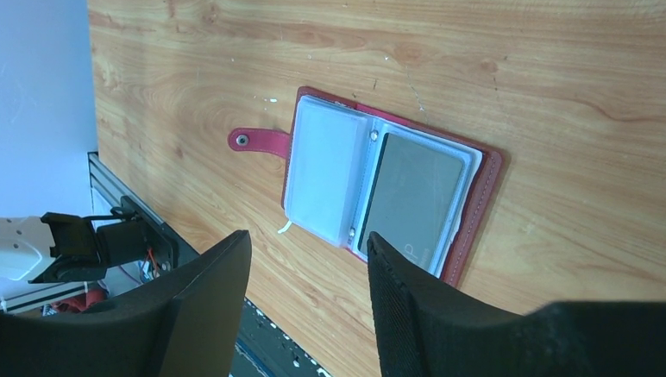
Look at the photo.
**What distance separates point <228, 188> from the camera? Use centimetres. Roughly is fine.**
I'd estimate 38 centimetres.

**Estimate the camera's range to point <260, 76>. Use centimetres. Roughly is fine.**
Close to 32 centimetres.

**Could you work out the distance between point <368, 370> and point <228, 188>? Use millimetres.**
approx 221 millimetres

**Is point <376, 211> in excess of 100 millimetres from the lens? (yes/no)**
Yes

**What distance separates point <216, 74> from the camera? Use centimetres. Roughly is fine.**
Estimated at 37 centimetres.

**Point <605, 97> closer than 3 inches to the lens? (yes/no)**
No

